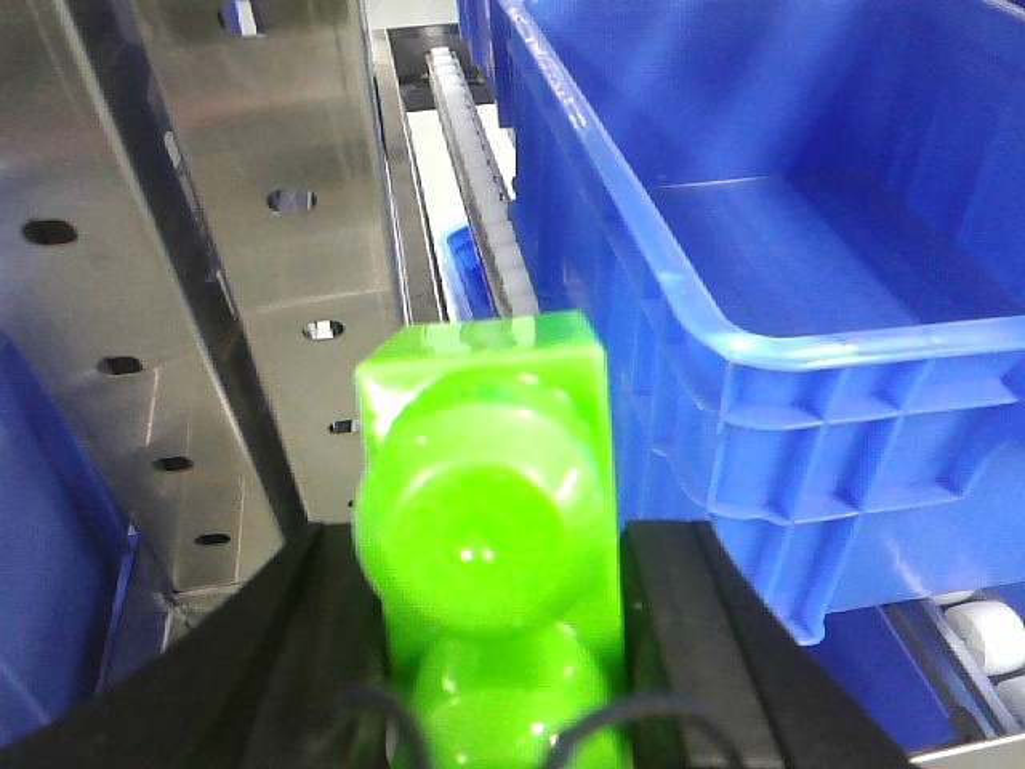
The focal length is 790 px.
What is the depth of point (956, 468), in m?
0.284
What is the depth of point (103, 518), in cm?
30.1
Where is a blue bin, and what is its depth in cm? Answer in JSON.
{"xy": [771, 191], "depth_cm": 65.1}
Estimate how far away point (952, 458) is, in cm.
28.1
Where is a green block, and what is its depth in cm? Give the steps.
Position in the image: (489, 532)
Edge pixels: (358, 553), (617, 534)
Apparent size = sqrt((617 - 358)**2 + (553 - 534)**2) = 260 px
Actual size ~ 2.9 cm
Depth = focal length * actual size / apparent size = 790 * 2.9 / 260 = 8.8 cm
